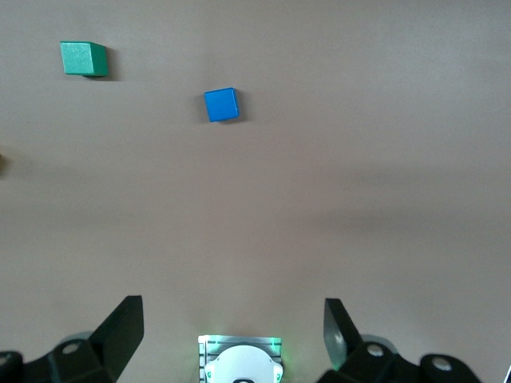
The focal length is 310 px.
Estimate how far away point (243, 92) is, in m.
0.556
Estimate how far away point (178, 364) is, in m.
0.747
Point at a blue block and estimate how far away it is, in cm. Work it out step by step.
Pixel: (220, 101)
Opposite edges: (219, 89), (224, 120)
Size in the image = sqrt((224 - 219)^2 + (120 - 89)^2) = 31 px
Real size: about 5.0 cm
Depth = focal length * real size / size in the image = 310 * 5.0 / 31 = 50.0 cm
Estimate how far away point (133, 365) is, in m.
0.747
